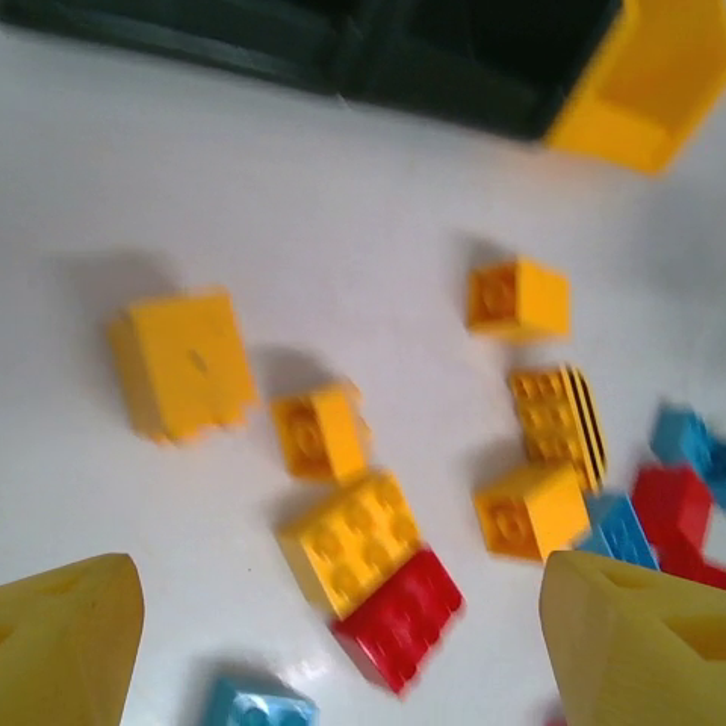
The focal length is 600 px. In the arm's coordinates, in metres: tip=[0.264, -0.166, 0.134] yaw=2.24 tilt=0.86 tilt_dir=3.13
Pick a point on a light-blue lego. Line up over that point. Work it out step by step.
Light-blue lego: at (244, 699)
Going straight down, the gripper lands at: (121, 528)
Offset right in the picture ≈ 0.036 m
Offset up in the picture ≈ -0.053 m
Picture right, in the arm's axes = (cos(yaw), sin(yaw)) = (cos(2.24), sin(2.24)) = (-0.620, 0.784)
Picture up, in the arm's axes = (-sin(yaw), cos(yaw)) = (-0.784, -0.620)
Move = offset right * picture right + offset up * picture up = 0.036 * (-0.620, 0.784) + (-0.053) * (-0.784, -0.620) = (0.019, 0.061) m
Target = tip + move = (0.264, -0.166) + (0.019, 0.061) = (0.283, -0.105) m
Length of the move = sqrt(0.019^2 + 0.061^2) = 0.064 m
Already lined up (within 0.02 m)? 0.064 >= 0.02, so no
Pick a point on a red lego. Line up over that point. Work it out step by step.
Red lego: at (387, 636)
Going straight down, the gripper lands at: (121, 528)
Offset right in the picture ≈ 0.093 m
Offset up in the picture ≈ -0.043 m
Picture right, in the arm's axes = (cos(yaw), sin(yaw)) = (cos(2.24), sin(2.24)) = (-0.620, 0.784)
Picture up, in the arm's axes = (-sin(yaw), cos(yaw)) = (-0.784, -0.620)
Move = offset right * picture right + offset up * picture up = 0.093 * (-0.620, 0.784) + (-0.043) * (-0.784, -0.620) = (-0.024, 0.100) m
Target = tip + move = (0.264, -0.166) + (-0.024, 0.100) = (0.240, -0.066) m
Length of the move = sqrt((-0.024)^2 + 0.100^2) = 0.103 m
Already lined up (within 0.02 m)? 0.103 >= 0.02, so no
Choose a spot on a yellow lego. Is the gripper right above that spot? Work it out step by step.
Yellow lego: at (354, 540)
Going straight down, the gripper lands at: (121, 528)
Offset right in the picture ≈ 0.078 m
Offset up in the picture ≈ -0.007 m
Picture right, in the arm's axes = (cos(yaw), sin(yaw)) = (cos(2.24), sin(2.24)) = (-0.620, 0.784)
Picture up, in the arm's axes = (-sin(yaw), cos(yaw)) = (-0.784, -0.620)
Move = offset right * picture right + offset up * picture up = 0.078 * (-0.620, 0.784) + (-0.007) * (-0.784, -0.620) = (-0.043, 0.065) m
Target = tip + move = (0.264, -0.166) + (-0.043, 0.065) = (0.221, -0.101) m
Length of the move = sqrt((-0.043)^2 + 0.065^2) = 0.078 m
Lined up (within 0.02 m)? 0.078 >= 0.02, so no
